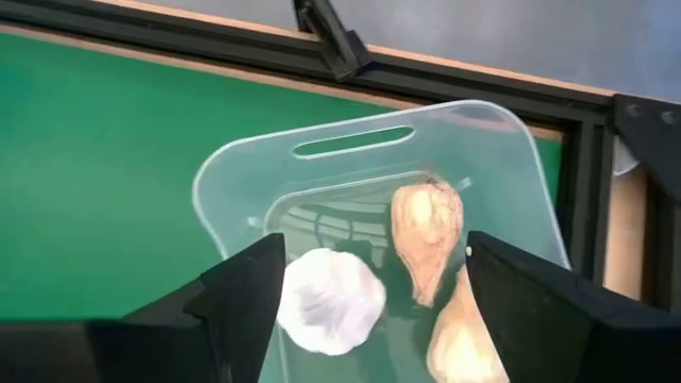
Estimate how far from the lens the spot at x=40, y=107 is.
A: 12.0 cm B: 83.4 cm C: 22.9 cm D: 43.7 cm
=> C
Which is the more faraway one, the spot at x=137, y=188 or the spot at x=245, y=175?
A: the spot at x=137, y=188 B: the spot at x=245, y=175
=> A
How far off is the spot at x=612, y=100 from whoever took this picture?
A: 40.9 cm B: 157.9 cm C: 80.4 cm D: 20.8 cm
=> D
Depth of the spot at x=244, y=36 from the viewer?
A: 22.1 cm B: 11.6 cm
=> A
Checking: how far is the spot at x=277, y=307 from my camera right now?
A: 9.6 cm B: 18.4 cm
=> A
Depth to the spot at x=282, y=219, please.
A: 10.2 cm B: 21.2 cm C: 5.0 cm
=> B
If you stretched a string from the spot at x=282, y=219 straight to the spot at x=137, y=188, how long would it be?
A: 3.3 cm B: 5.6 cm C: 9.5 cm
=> C
